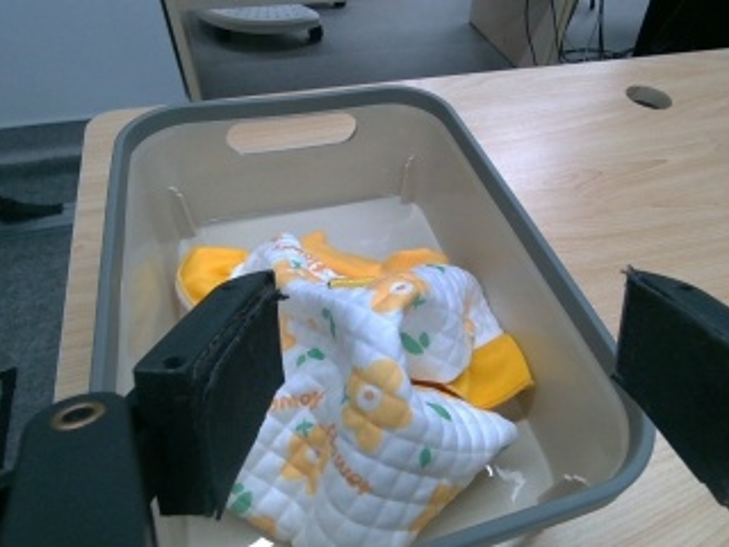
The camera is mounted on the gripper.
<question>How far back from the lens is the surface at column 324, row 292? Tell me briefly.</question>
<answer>I'd estimate 21.0cm.</answer>
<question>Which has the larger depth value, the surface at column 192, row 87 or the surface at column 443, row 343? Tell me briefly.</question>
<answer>The surface at column 192, row 87 is deeper.</answer>
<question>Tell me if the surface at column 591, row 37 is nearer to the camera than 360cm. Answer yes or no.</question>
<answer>Yes</answer>
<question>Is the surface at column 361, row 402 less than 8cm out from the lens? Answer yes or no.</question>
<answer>No</answer>
